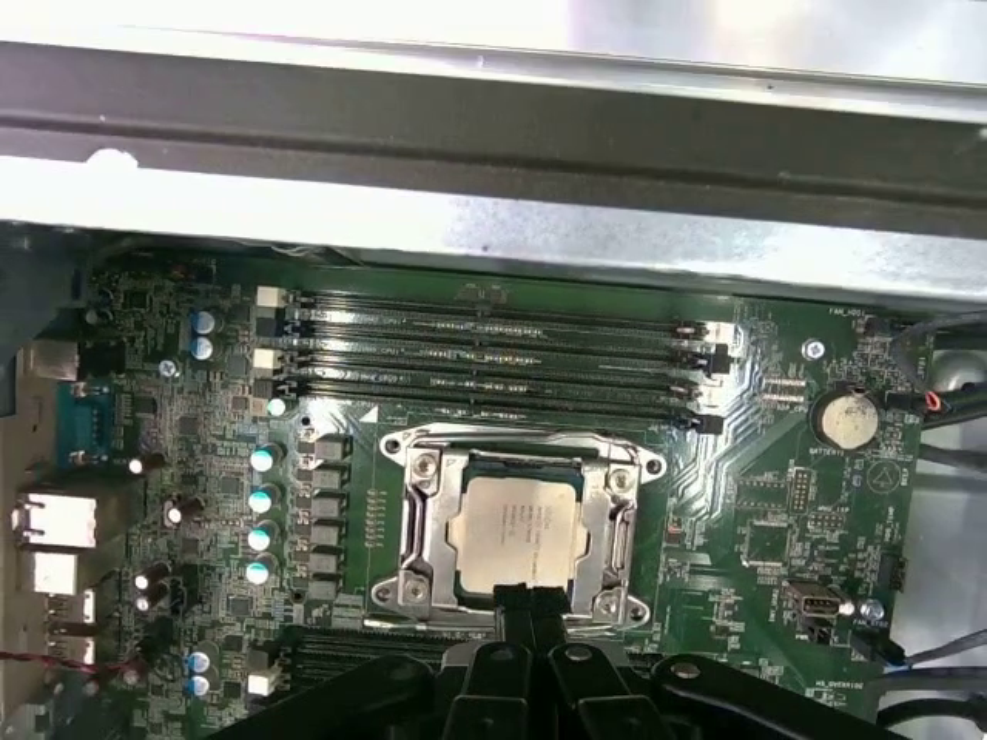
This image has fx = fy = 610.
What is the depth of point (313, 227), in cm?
6.8
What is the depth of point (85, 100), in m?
0.066
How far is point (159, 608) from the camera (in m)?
0.228
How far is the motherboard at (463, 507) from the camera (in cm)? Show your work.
Actual size ≈ 28.7 cm
Endpoints: (118, 492), (904, 528)
Size in the image = √((904 - 118)² + (528 - 492)²) = 787 px
Distance = focal length × actual size / size in the image = 610 × 28.7 / 787 = 22.2 cm
